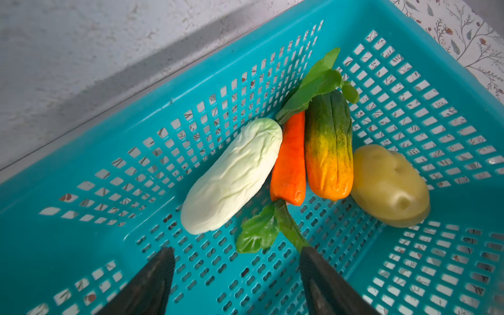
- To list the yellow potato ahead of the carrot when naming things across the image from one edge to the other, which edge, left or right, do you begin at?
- Right.
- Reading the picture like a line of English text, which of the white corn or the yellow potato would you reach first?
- The white corn.
